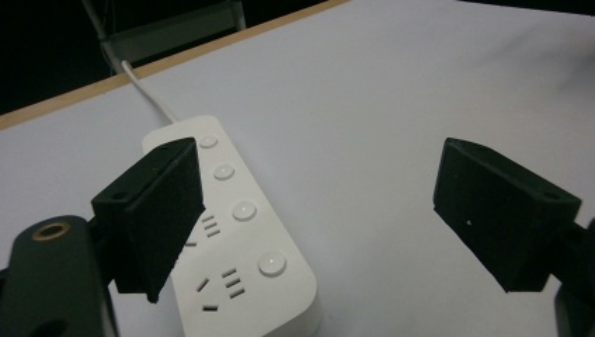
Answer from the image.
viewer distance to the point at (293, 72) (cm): 41.2
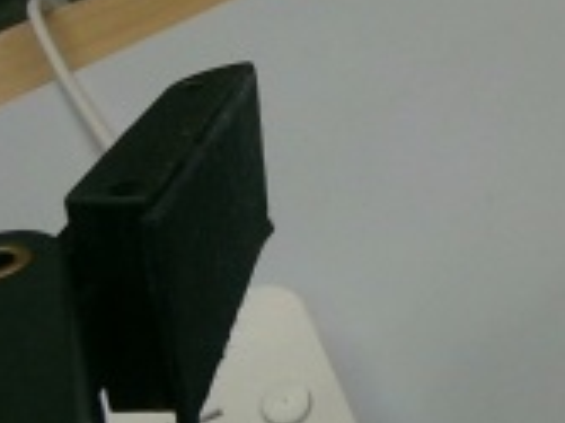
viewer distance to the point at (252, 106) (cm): 10.5
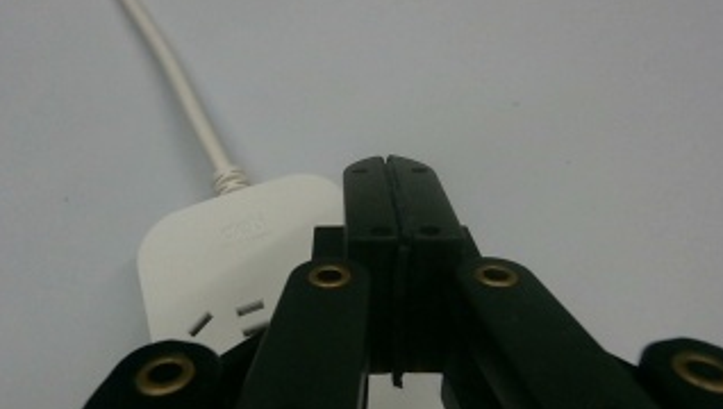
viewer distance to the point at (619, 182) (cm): 19.9
